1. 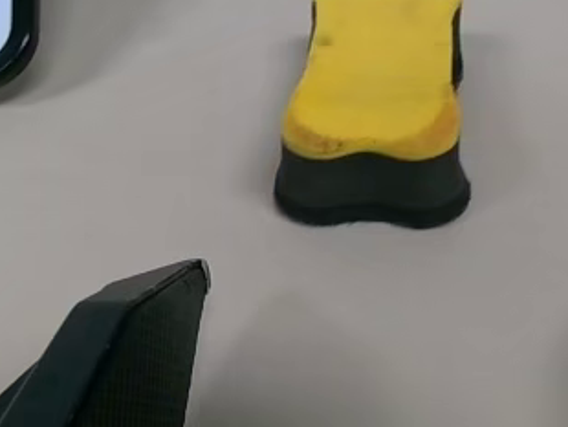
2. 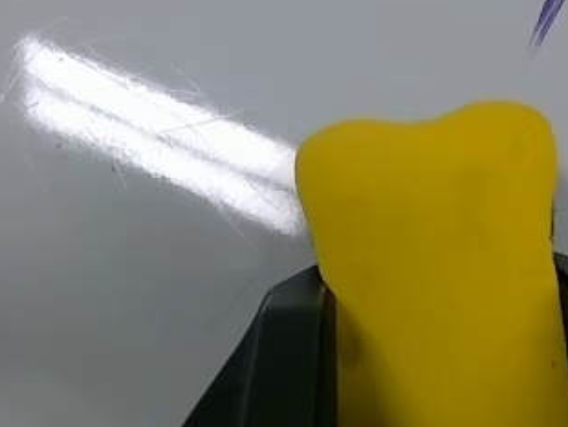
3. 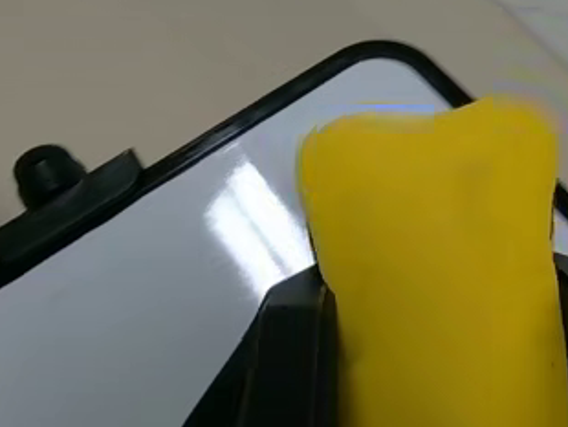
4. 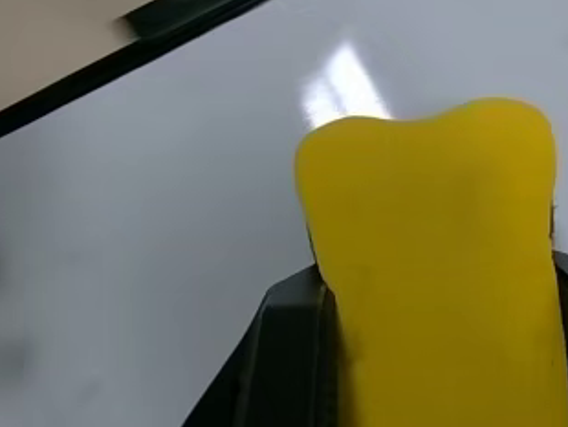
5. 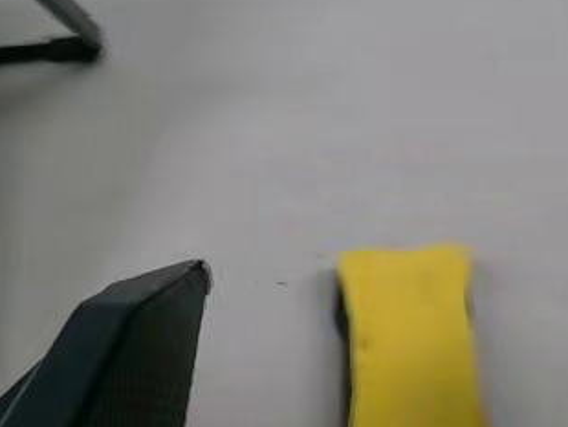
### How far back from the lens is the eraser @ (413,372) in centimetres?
About 17.9 centimetres.

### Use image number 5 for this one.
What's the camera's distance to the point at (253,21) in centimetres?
It's 33.1 centimetres away.

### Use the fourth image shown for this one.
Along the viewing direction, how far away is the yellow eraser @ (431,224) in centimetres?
Maybe 9.2 centimetres.

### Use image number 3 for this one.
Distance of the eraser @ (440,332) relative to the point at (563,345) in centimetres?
Roughly 1.4 centimetres in a straight line.

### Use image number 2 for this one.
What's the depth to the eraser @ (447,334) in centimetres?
Looks like 8.4 centimetres.

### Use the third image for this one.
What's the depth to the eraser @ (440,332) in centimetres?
8.2 centimetres or so.

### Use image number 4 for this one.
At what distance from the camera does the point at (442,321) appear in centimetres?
The point at (442,321) sits about 8.6 centimetres away.

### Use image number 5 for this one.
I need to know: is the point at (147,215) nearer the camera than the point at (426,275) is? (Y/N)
N

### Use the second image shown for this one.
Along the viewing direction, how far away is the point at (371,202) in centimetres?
The point at (371,202) sits about 9.4 centimetres away.

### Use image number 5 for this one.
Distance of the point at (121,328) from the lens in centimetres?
About 7.5 centimetres.

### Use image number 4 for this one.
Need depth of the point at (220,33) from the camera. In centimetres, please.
The camera is 13.2 centimetres from the point at (220,33).

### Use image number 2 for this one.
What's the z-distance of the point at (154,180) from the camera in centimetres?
Somewhere near 12.4 centimetres.

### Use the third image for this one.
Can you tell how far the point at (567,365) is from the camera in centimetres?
Close to 8.0 centimetres.

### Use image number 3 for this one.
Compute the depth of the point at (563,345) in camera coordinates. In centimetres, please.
I'd say 8.1 centimetres.

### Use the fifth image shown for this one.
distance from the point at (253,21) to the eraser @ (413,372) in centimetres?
That's roughly 20.3 centimetres.

